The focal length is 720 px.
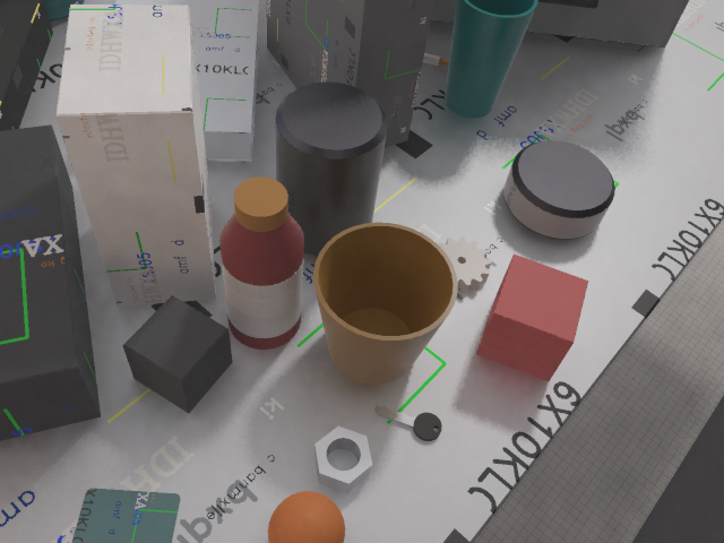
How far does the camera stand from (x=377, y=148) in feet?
1.542

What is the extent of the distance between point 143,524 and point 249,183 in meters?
0.204

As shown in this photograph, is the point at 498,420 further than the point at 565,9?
No

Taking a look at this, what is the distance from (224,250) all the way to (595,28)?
0.494 meters

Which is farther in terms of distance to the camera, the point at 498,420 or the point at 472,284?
the point at 472,284

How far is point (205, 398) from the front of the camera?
46.6 cm

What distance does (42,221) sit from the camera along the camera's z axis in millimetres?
457

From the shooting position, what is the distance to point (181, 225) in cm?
44.3

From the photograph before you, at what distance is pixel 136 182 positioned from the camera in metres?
0.408

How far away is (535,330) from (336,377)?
135mm

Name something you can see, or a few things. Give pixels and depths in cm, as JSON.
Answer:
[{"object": "box", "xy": [139, 148], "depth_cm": 38.8}, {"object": "cube", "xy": [179, 353], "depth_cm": 43.4}, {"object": "gear", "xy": [467, 263], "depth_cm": 53.7}, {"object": "key", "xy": [417, 423], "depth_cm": 46.5}]

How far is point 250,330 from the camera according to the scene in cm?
47.3

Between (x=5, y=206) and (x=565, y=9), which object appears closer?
(x=5, y=206)

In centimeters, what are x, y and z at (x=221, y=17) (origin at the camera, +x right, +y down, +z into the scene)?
(-12.6, -22.8, 65.1)

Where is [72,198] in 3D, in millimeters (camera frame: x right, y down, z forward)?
(-216, -55, 545)

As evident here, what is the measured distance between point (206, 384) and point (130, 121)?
173mm

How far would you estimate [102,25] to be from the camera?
407 millimetres

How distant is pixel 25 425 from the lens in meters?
0.432
